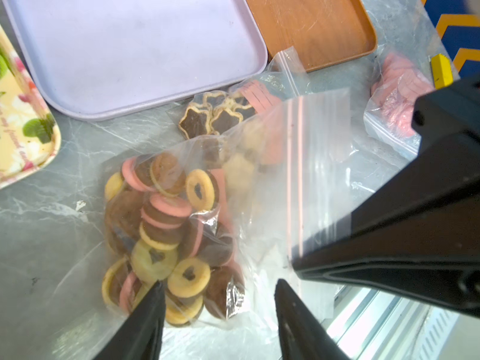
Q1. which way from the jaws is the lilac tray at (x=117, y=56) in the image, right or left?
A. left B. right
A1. A.

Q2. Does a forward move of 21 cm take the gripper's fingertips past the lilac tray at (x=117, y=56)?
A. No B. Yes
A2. B.

